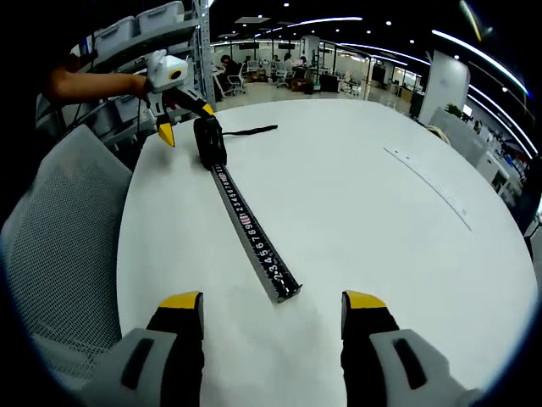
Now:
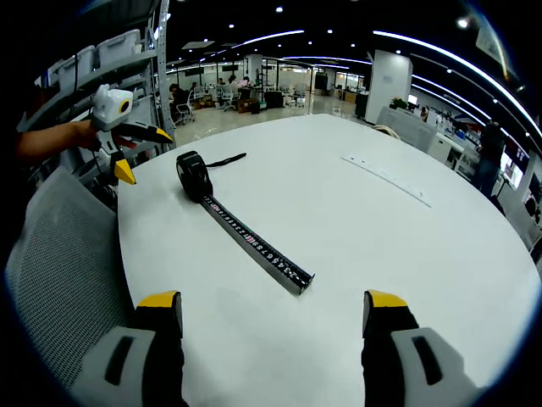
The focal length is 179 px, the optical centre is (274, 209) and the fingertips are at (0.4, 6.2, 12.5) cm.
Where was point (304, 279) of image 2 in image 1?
[290, 285]
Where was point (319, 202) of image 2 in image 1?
[345, 192]
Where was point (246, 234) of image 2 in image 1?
[243, 213]
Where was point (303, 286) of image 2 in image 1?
[286, 294]
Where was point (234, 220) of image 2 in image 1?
[236, 195]
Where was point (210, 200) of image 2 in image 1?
[220, 169]
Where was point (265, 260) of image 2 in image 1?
[251, 250]
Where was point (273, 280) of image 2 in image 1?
[257, 277]
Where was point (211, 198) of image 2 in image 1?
[222, 167]
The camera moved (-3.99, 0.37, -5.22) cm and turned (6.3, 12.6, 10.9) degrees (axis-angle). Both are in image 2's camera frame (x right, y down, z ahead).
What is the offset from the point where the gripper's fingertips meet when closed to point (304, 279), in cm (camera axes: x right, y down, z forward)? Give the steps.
Same point in image 1: (290, 285)
Lens distortion: small
Without the rotation = (290, 285) rotated by (-6.3, -12.6, -10.9) degrees = (267, 308)
Disparity in x = 267 - 304 = -37 px
Pixels from centre = 267 - 274 = -7 px
Depth = (focal length * move right - pixels from centre * move ahead) / disparity = (179 * (-3.99) - (-7) * (-5.22)) / (-37) = (-714.21 - 36.54) / (-37) = -750.75 / (-37) = 20.3 cm
Right of the camera: about 3.6 cm
Down from the camera: about 8.4 cm
Offset = (right, down, depth) - fingertips = (3.6, 8.4, 20.3) - (0.4, 6.2, 12.5) = (3.2, 2.2, 7.8) cm
Between the fingers? no
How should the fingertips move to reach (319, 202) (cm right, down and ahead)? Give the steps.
Same point in image 1: (345, 192)
Lens distortion: too large to triangulate
Estimated depth: about 33.1 cm
Right of the camera: about 8.6 cm
Down from the camera: about -1.4 cm
Offset = (right, down, depth) - fingertips = (8.6, -1.4, 33.1) - (0.4, 6.2, 12.5) = (8.2, -7.6, 20.6) cm
Between the fingers? no
